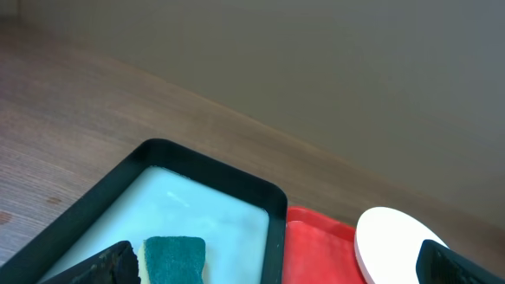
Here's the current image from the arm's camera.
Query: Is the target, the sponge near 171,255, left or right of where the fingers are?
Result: Left
